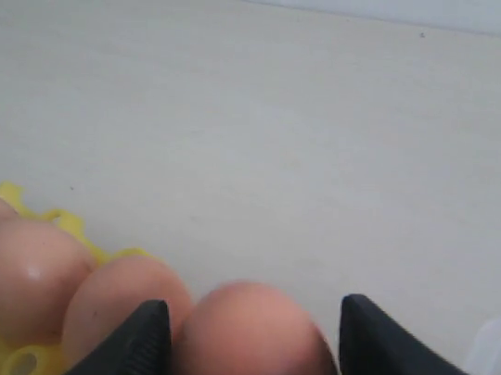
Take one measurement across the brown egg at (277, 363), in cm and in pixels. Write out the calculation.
Physical size: about 3.8 cm
Opposite edges: (172, 363), (334, 363)
Apparent size = 334 - 172 = 162 px
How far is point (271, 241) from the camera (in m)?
0.23
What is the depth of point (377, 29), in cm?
32.5
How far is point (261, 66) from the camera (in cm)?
32.2
